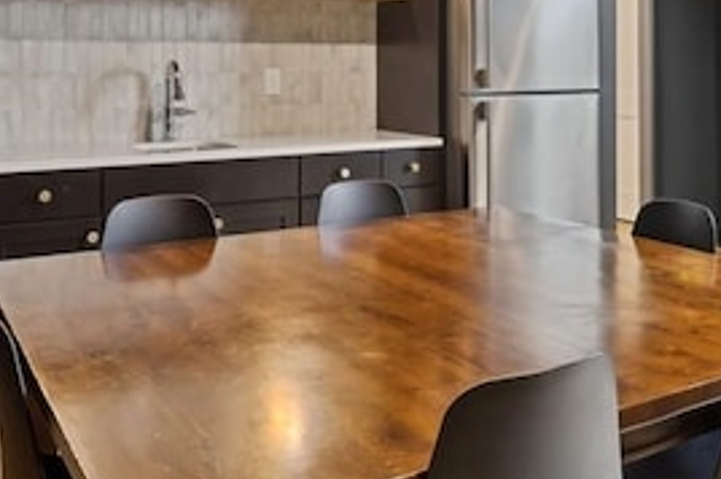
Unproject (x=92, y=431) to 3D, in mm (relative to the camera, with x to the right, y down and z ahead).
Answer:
(-334, 239, 1282)

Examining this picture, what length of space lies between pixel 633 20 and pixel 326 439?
5.75 m

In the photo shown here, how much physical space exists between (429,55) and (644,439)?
2.99m

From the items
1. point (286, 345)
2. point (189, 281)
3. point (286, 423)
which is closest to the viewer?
point (286, 423)

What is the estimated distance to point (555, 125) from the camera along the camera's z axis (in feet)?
14.3

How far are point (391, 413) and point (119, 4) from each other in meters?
3.22

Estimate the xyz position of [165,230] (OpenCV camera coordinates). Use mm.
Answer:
(-524, -35, 2661)

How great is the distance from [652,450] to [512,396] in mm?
468

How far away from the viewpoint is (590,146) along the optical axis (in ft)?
14.7

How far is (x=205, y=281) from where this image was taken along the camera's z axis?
2.09m

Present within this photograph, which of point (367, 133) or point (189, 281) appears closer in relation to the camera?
point (189, 281)

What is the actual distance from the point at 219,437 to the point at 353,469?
20cm

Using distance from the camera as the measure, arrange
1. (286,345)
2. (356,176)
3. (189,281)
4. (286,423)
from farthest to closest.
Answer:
1. (356,176)
2. (189,281)
3. (286,345)
4. (286,423)

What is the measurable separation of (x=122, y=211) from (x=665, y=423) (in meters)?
1.64

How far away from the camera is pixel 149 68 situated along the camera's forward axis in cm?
416

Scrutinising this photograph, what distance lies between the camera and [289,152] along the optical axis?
3787mm

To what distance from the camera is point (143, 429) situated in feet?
4.21

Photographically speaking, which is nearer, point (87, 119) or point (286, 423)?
point (286, 423)

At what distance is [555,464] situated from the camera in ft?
3.96

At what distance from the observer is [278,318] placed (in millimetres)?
1784

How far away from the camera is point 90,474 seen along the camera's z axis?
116cm

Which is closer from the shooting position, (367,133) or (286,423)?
(286,423)

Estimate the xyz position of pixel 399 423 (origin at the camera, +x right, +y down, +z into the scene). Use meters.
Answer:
(0.06, 0.24, 1.27)
